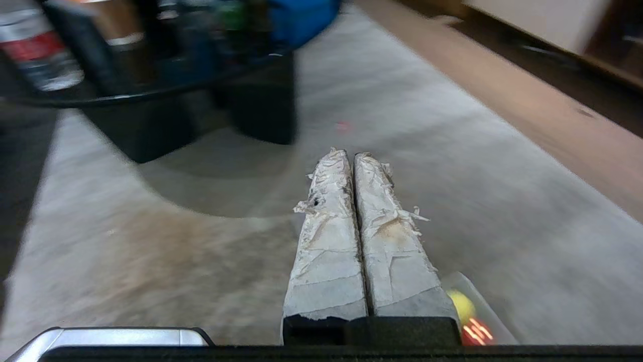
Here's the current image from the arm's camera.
<question>Determine whether the red die at pixel column 474, row 332 is positioned at a distance of less than 140 centimeters from the camera. Yes or no?</question>
<answer>Yes</answer>
<question>Could you tell me how far apart the red die at pixel column 474, row 332 and the surface at column 212, row 29 really are in cm? Reply in plain English.</question>
<answer>Straight-line distance, the red die at pixel column 474, row 332 to the surface at column 212, row 29: 85.8 centimeters.</answer>
<question>How far is the surface at column 273, row 146 from me, looking through this camera in cm? Reply in plain English.</question>
<answer>The distance from the camera to the surface at column 273, row 146 is 111.4 centimeters.</answer>
<question>Quick one: depth of the surface at column 263, row 302 in cm? Reply in plain English.</question>
<answer>The image puts the surface at column 263, row 302 at a depth of 75.2 centimeters.</answer>
